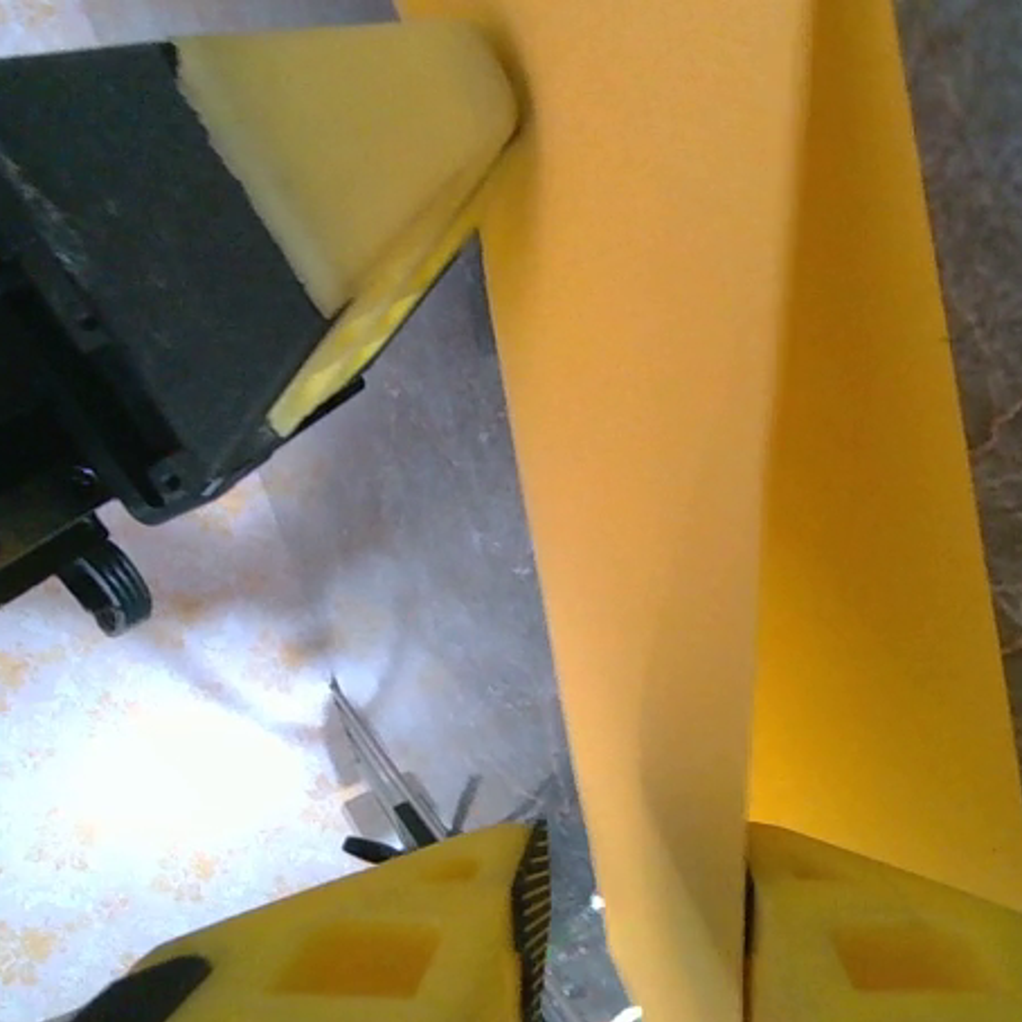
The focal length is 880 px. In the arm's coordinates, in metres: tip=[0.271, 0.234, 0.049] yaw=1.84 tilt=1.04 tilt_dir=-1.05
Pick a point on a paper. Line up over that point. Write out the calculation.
Paper: pixel (669, 451)
Going straight down, the gripper lands at: (855, 741)
Error right in the picture ~ -0.038 m
Error up in the picture ~ 0.021 m
Picture right, in the arm's axes = (cos(yaw), sin(yaw)) = (cos(1.84), sin(1.84)) = (-0.266, 0.964)
Picture up, in the arm's axes = (-sin(yaw), cos(yaw)) = (-0.964, -0.266)
Move = error right * picture right + error up * picture up = -0.038 * (-0.266, 0.964) + 0.021 * (-0.964, -0.266) = (-0.010, -0.042) m
Target = tip + move = (0.271, 0.234) + (-0.010, -0.042) = (0.261, 0.192) m
Length of the move = sqrt((-0.010)**2 + (-0.042)**2) = 0.043 m
Lined up before the move (within 0.02 m)? 0.043 >= 0.02, so no
